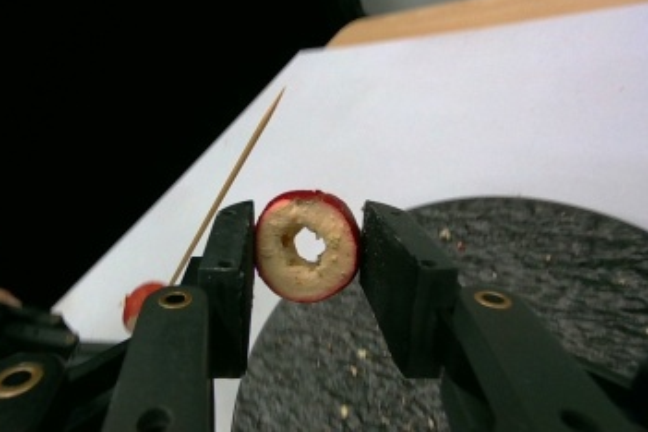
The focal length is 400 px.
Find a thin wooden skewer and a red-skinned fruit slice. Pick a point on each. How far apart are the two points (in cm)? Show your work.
Thin wooden skewer: pixel (270, 111), depth ≈ 49.3 cm
Red-skinned fruit slice: pixel (303, 279), depth ≈ 8.6 cm
Offset across the image ≈ 13.8 cm
Depth offset = 49.3 - 8.6 = 40.7 cm
Straight-line distance = √(offset across the image² + depth offset²) = √(13.8² + 40.7²) = 43.0 cm
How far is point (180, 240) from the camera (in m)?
0.411
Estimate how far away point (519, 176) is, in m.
0.232
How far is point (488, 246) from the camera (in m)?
0.197
